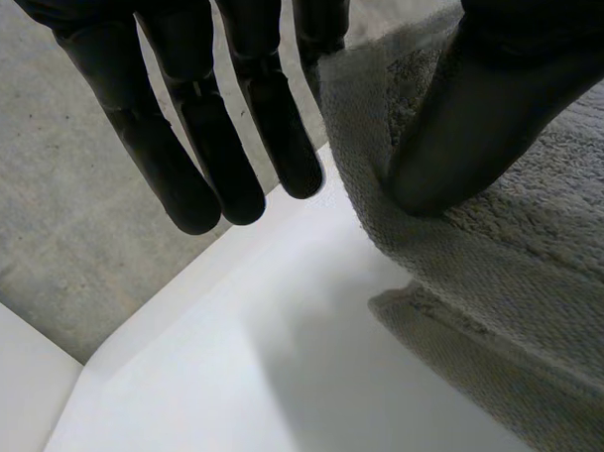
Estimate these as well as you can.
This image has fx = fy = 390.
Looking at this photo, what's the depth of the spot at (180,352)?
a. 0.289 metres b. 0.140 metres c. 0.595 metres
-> a. 0.289 metres
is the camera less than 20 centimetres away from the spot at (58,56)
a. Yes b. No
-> b. No
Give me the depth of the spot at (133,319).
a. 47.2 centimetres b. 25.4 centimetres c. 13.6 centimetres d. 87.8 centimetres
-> a. 47.2 centimetres
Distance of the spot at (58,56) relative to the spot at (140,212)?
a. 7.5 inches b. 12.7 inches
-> a. 7.5 inches
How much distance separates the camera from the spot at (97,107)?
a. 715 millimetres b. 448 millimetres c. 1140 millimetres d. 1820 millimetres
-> b. 448 millimetres
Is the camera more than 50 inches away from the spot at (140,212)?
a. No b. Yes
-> a. No
